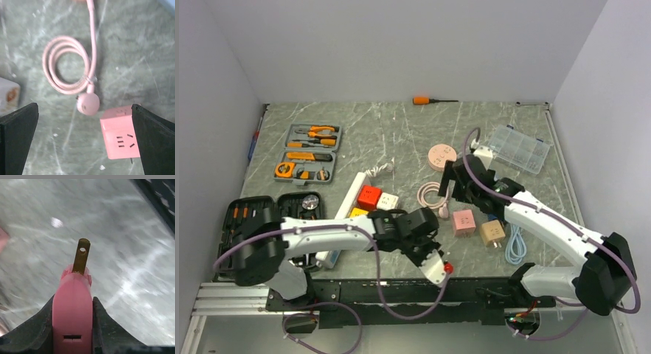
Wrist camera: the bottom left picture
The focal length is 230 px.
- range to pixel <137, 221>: 18.6cm.
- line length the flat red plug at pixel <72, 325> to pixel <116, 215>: 11.9cm.
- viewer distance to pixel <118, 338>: 7.9cm.
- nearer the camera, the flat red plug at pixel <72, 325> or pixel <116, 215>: The flat red plug at pixel <72, 325>.
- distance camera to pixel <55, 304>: 9.7cm.
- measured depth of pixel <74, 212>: 20.3cm.
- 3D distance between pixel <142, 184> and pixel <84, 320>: 12.3cm.
